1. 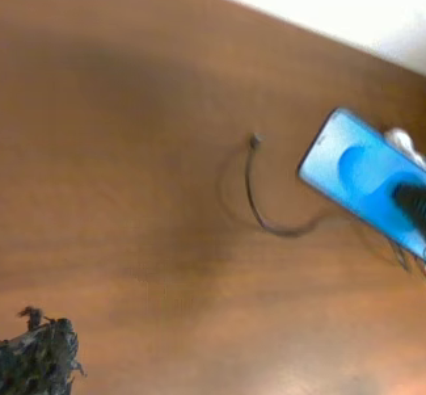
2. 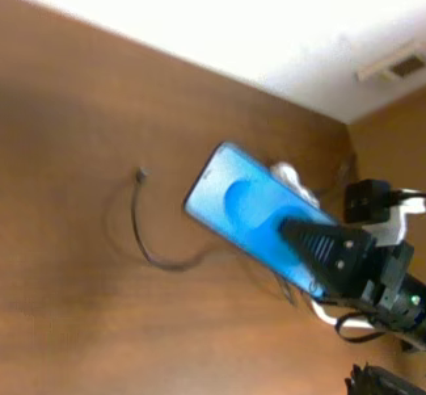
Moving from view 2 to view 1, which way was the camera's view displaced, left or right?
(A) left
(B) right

A

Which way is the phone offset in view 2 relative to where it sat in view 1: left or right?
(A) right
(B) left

B

